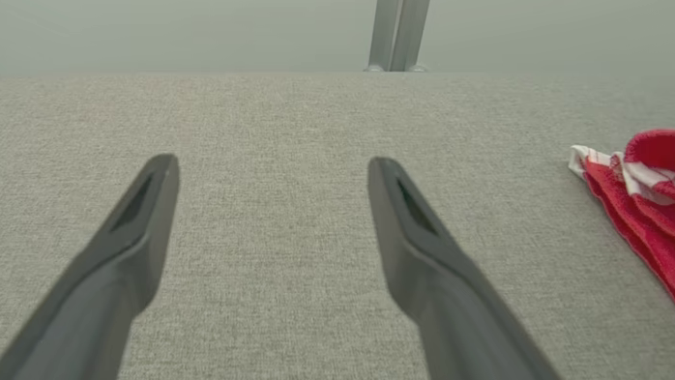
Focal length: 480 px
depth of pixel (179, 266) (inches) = 9.1
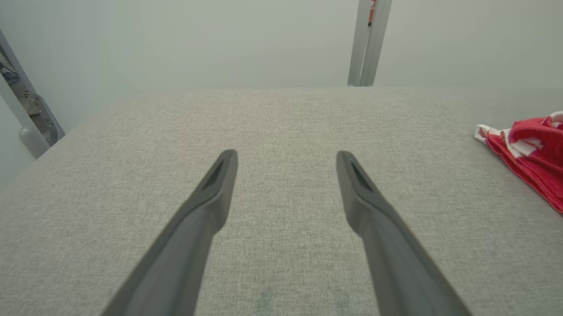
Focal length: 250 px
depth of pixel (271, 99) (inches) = 14.7
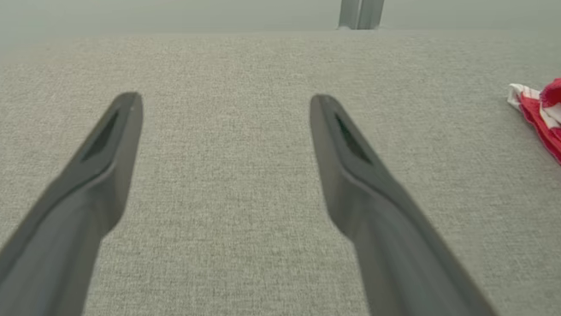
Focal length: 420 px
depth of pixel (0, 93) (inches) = 13.8
